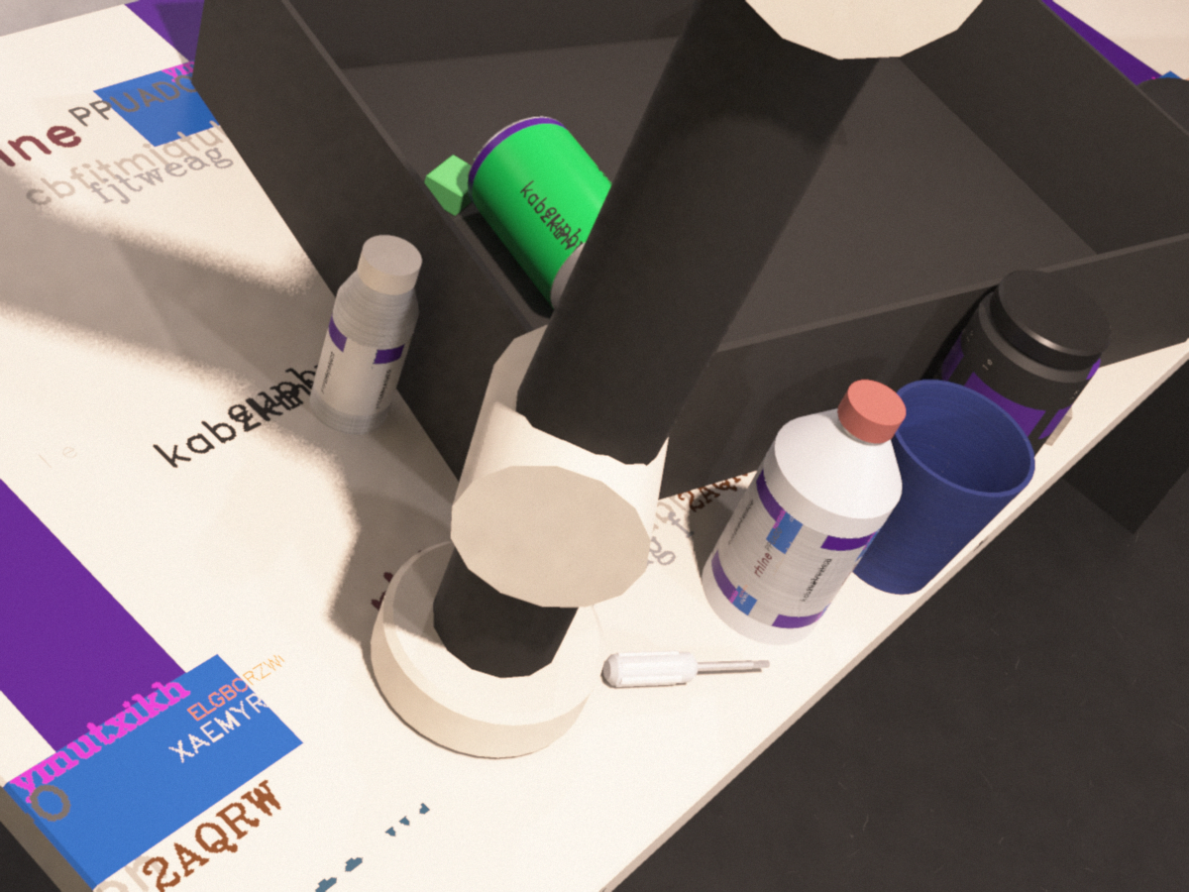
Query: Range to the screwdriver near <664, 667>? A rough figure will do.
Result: 32 in
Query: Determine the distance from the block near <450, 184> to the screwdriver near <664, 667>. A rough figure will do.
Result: 14 in
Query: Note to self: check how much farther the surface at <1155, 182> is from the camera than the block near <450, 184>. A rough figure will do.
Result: 6 in
